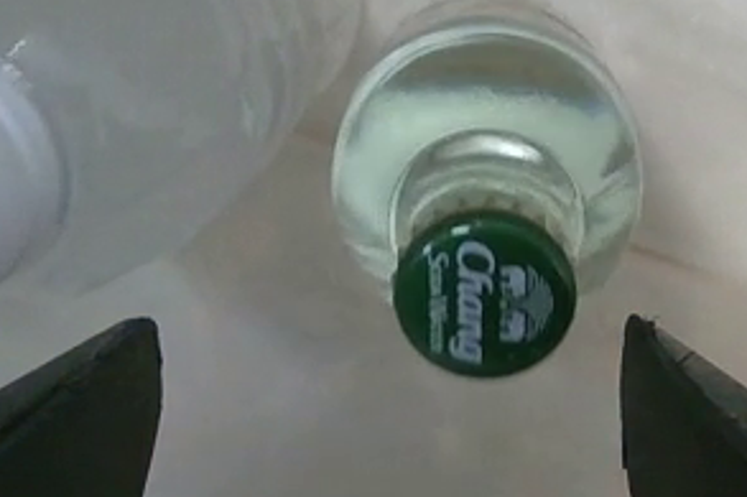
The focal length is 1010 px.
The real width of the green cap at (483, 281) is roughly 0.027 m.
The camera is separated from the blue-capped bottle at (80, 72) by 0.136 m.
